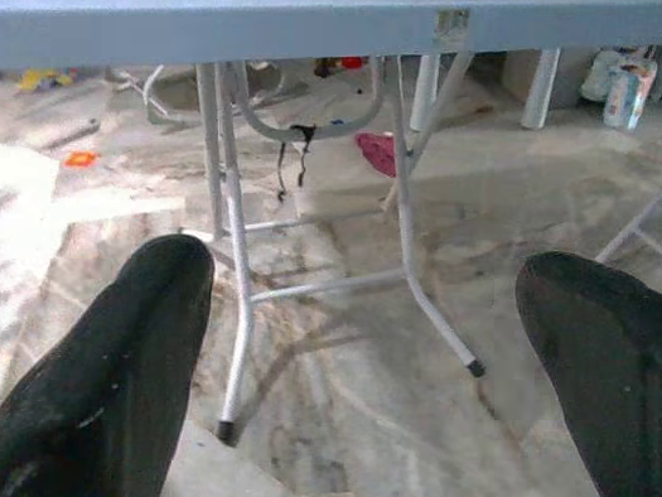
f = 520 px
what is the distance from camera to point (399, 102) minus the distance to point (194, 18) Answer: 581 mm, approximately.
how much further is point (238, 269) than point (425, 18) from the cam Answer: by 519 mm
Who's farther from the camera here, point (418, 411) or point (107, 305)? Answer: Point (418, 411) is deeper.
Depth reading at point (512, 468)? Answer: It's roughly 881 mm from the lens.
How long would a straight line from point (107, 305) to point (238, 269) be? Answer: Straight line: 871 mm.
